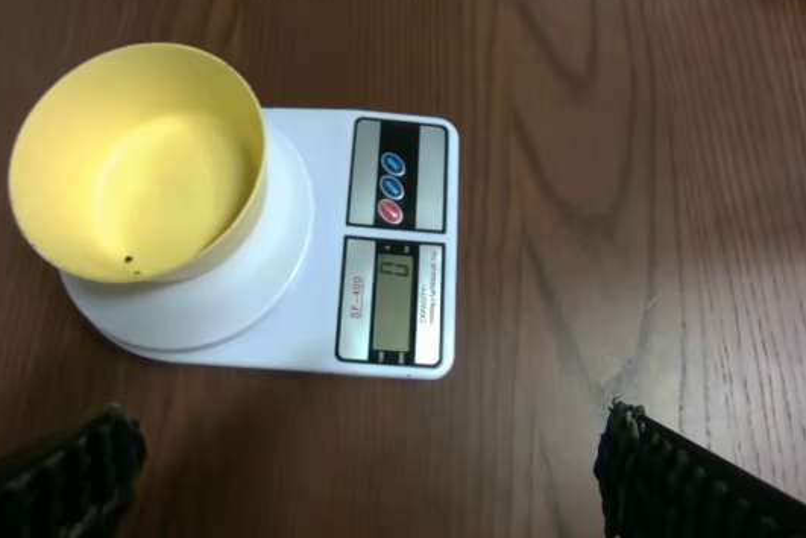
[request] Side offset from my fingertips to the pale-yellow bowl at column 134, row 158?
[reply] Left 0.129 m
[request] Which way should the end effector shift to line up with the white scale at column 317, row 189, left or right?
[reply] Left
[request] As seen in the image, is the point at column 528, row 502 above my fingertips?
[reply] No
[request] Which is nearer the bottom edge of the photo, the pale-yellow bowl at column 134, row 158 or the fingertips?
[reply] The fingertips
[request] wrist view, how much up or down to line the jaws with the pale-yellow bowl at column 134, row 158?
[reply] Up 0.007 m
